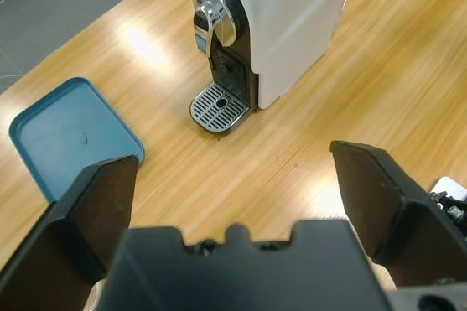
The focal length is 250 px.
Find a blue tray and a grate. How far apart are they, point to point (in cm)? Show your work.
Blue tray: at (70, 130), depth ≈ 44.3 cm
Grate: at (215, 109), depth ≈ 40.9 cm
Gap across the image ≈ 26.2 cm
Depth gap = 44.3 - 40.9 = 3.4 cm
Straight-line distance = √(gap across the image² + depth gap²) = √(26.2² + 3.4²) = 26.4 cm
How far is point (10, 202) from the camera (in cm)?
40.8
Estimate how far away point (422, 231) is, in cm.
7.2
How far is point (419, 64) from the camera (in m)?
0.430
